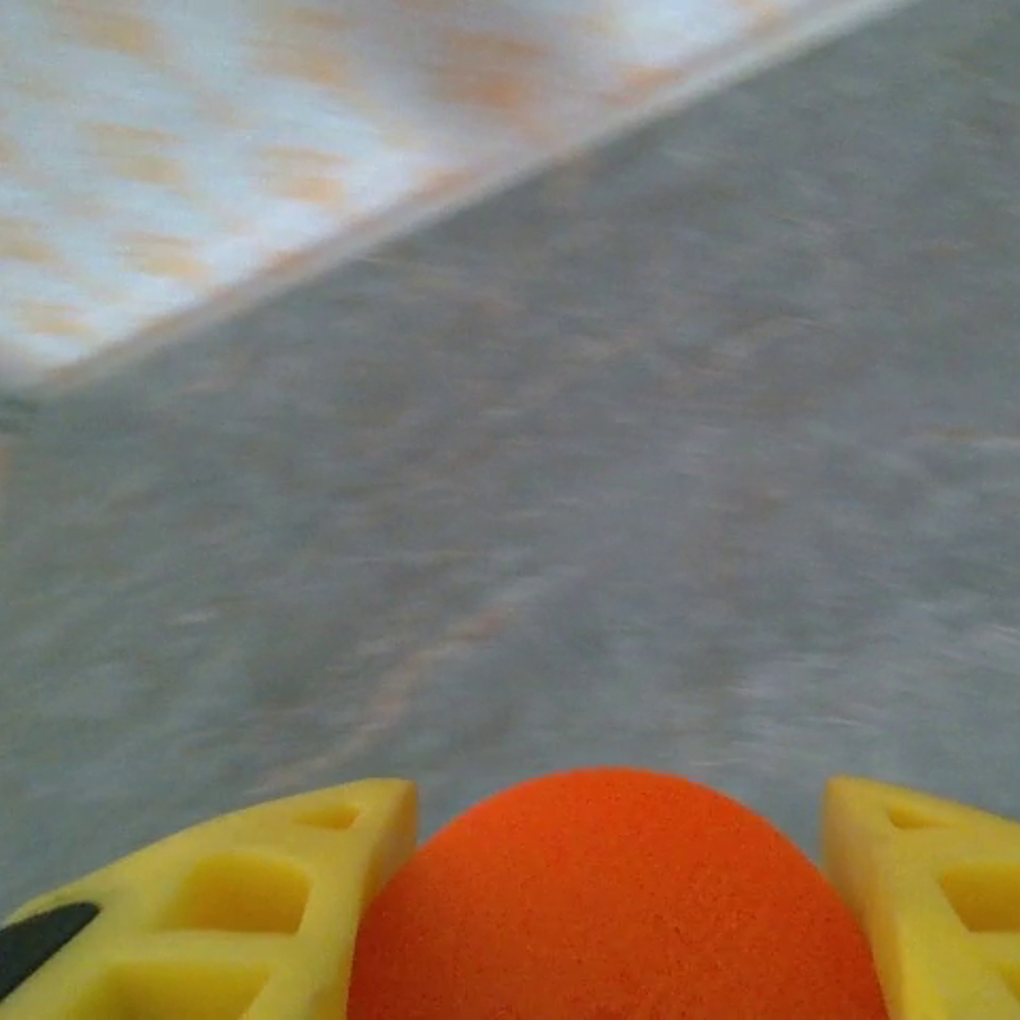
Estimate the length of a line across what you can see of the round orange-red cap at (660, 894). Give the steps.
True size ≈ 4.1 cm
Edges: (379, 894), (834, 894)
Size in pixels = 834 − 379 = 455 px
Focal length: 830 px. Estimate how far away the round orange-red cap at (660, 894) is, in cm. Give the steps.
Depth = focal length × true size / size in pixels = 830 × 4.1 / 455 = 7.5 cm
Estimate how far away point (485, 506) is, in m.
0.392
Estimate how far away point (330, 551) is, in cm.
43.7
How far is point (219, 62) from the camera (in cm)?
43.7
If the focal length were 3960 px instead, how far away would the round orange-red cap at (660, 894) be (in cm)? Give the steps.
Depth = focal length × true size / size in pixels = 3960 × 4.1 / 455 = 35.7 cm
